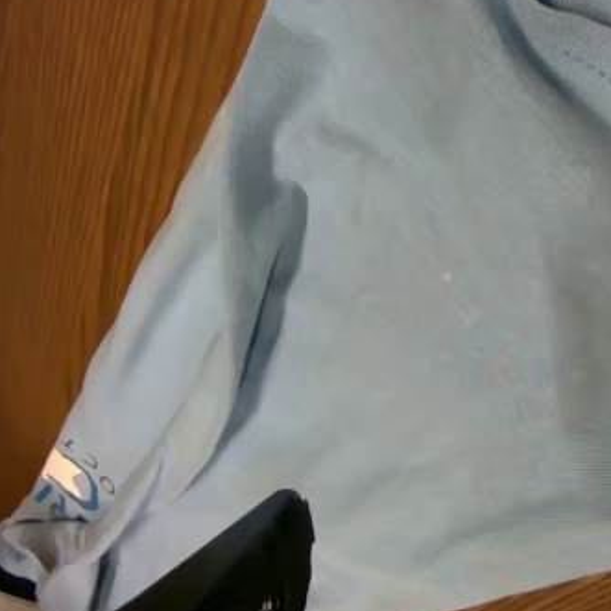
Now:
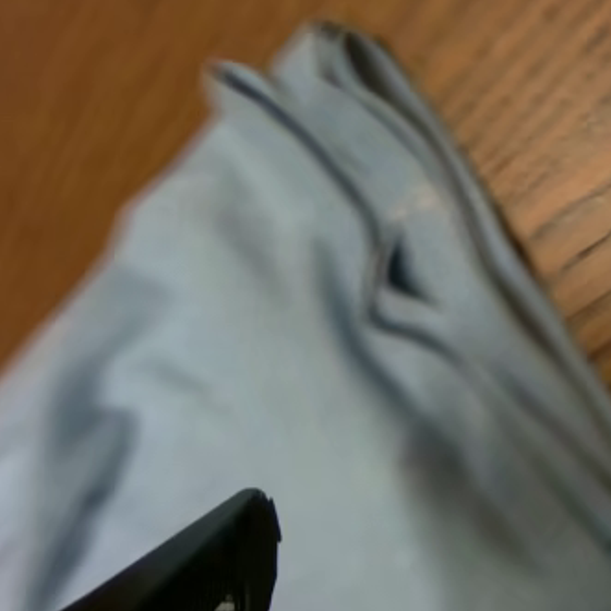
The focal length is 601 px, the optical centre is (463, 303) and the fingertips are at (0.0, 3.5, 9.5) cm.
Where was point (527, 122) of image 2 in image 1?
out of view
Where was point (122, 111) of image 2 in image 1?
out of view
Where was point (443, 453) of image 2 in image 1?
out of view
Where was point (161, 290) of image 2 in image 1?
[316, 43]
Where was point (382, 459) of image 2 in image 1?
[554, 171]
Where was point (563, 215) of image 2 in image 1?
out of view
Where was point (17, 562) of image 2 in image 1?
[227, 344]
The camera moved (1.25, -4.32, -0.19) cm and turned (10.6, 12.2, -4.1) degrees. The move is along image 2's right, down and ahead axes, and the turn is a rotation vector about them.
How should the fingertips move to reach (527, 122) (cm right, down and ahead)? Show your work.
Same point in image 1: out of view, so can't triangulate
Depth ~ 12.4 cm
Right of the camera = (x - centre x) * depth / focal length = (527 - 463) * 12.4 / 601 = 1.3 cm
Down from the camera = (y - centre y) * depth / focal length = (122 - 303) * 12.4 / 601 = -3.7 cm
Offset = (right, down, depth) - fingertips = (1.3, -3.7, 12.4) - (0.0, 3.5, 9.5) = (1.3, -7.2, 2.9) cm
Between the fingers? no
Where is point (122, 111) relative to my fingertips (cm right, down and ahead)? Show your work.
Same point in image 1: out of view, so can't triangulate
Depth ~ 16.8 cm
Right of the camera = (x - centre x) * depth / focal length = (122 - 463) * 16.8 / 601 = -9.5 cm
Down from the camera = (y - centre y) * depth / focal length = (111 - 303) * 16.8 / 601 = -5.4 cm
Offset = (right, down, depth) - fingertips = (-9.5, -5.4, 16.8) - (0.0, 3.5, 9.5) = (-9.5, -8.9, 7.3) cm
Between the fingers? no
